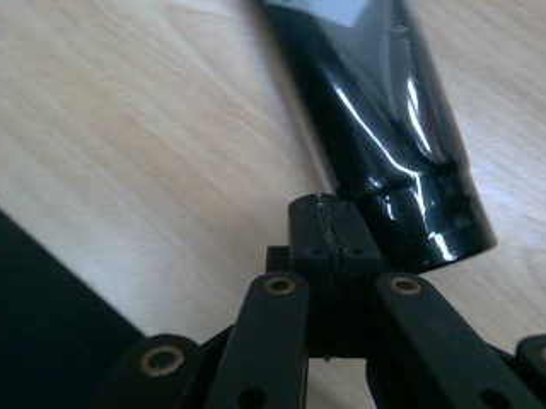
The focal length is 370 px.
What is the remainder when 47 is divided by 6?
Five

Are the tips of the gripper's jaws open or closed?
The tips of the gripper's jaws are closed together.

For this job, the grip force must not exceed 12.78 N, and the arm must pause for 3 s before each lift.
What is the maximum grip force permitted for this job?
12.78 N

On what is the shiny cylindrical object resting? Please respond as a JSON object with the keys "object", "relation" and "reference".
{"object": "shiny cylindrical object", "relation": "on", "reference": "light wood-grain surface"}

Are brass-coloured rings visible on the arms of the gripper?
Yes, brass-coloured rings are visible on the gripper's arms.

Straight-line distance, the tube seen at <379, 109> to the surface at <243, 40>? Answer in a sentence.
A string stretched from the tube seen at <379, 109> to the surface at <243, 40> would measure 0.061m.

